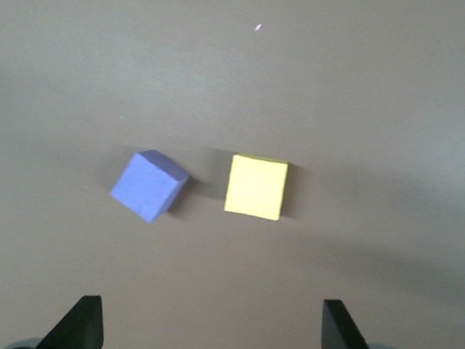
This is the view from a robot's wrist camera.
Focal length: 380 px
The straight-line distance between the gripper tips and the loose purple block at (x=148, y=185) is 287 millimetres.
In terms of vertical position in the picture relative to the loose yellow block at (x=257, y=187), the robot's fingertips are further down.
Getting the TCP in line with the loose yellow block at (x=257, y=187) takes 33 millimetres to the right and 29 millimetres up.
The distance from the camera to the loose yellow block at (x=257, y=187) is 415 millimetres.
